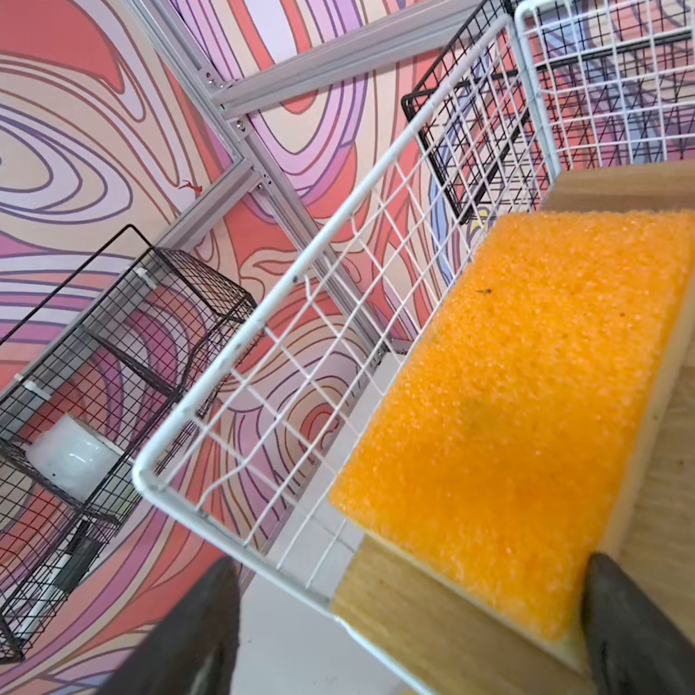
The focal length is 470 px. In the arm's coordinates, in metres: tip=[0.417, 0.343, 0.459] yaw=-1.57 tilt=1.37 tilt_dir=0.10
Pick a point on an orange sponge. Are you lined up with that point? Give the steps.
Orange sponge: pixel (521, 404)
Spot straight below the gripper: (455, 628)
Offset right in the image ≈ 0.028 m
Offset up in the image ≈ 0.038 m
Image right, in the arm's axes = (cos(yaw), sin(yaw)) = (cos(-1.57), sin(-1.57)) = (0.001, -1.000)
Image up, in the arm's axes = (-sin(yaw), cos(yaw)) = (1.000, 0.001)
Move = offset right × image right + offset up × image up = 0.028 × (0.001, -1.000) + 0.038 × (1.000, 0.001) = (0.038, -0.028) m
Target = tip + move = (0.417, 0.343) + (0.038, -0.028) = (0.455, 0.315) m
Length of the move = √(0.038² + (-0.028)²) = 0.047 m
Lined up (within 0.02 m)? 0.047 ≥ 0.02, so no
